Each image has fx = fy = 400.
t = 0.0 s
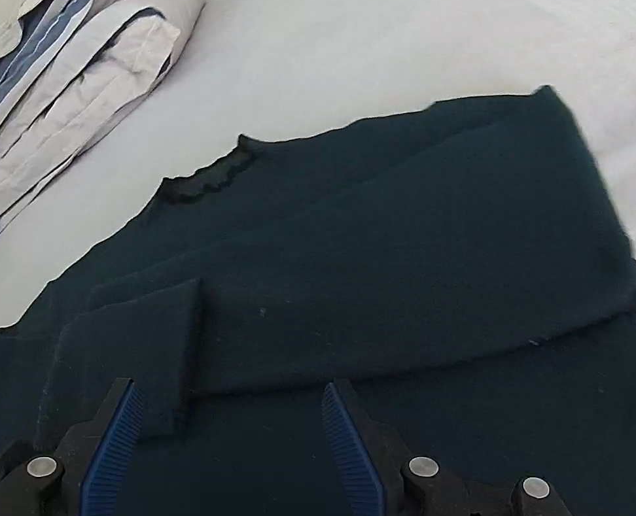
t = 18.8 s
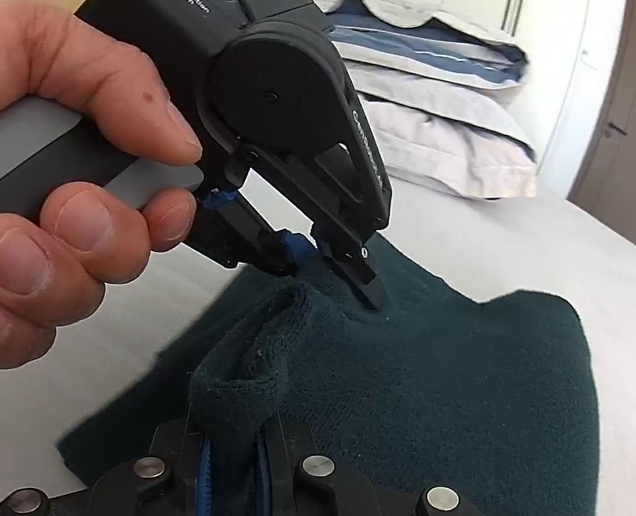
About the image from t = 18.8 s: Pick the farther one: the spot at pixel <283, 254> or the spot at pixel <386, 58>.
spot at pixel <386, 58>

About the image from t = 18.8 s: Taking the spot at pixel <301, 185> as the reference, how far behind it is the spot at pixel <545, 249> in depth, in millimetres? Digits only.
473

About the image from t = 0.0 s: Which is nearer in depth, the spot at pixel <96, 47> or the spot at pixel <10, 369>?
spot at pixel <10, 369>

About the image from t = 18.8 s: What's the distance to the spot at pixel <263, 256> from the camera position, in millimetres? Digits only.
230

